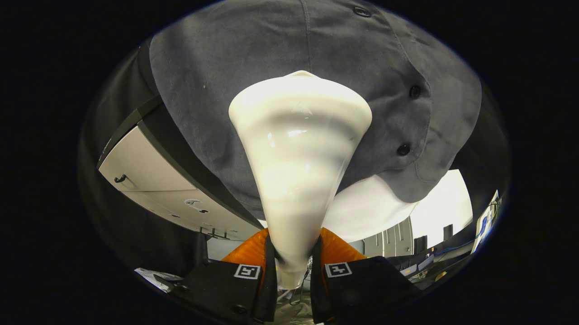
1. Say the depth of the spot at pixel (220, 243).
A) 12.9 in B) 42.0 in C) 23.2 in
B)
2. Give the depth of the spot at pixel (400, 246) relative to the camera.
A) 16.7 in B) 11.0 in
A)
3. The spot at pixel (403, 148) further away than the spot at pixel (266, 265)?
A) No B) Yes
B)
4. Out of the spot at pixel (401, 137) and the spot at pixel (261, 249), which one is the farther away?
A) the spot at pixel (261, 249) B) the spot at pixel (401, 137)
B)
